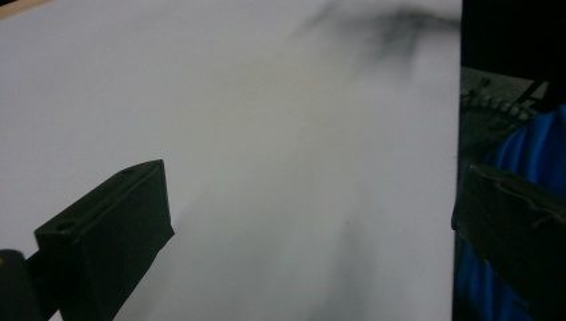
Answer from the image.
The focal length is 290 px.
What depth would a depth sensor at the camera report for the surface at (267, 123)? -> about 9 in
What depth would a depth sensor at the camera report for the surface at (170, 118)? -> about 9 in
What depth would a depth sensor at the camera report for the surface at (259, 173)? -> about 8 in
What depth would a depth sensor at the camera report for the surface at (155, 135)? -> about 9 in
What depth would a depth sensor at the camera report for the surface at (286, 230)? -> about 7 in
